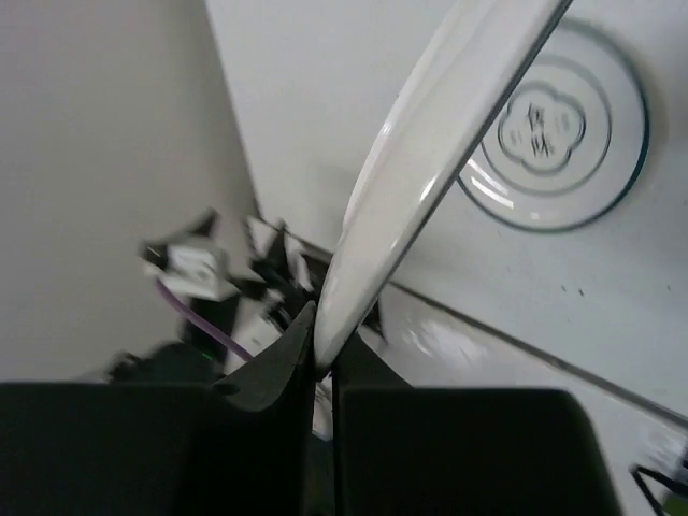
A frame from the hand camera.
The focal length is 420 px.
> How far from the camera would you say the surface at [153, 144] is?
Roughly 78.2 centimetres.
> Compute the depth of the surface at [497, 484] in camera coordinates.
Roughly 2.9 centimetres.
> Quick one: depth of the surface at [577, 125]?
Roughly 34.5 centimetres.
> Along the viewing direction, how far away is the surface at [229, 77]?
Roughly 75.4 centimetres.
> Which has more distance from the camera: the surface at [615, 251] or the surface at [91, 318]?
The surface at [91, 318].
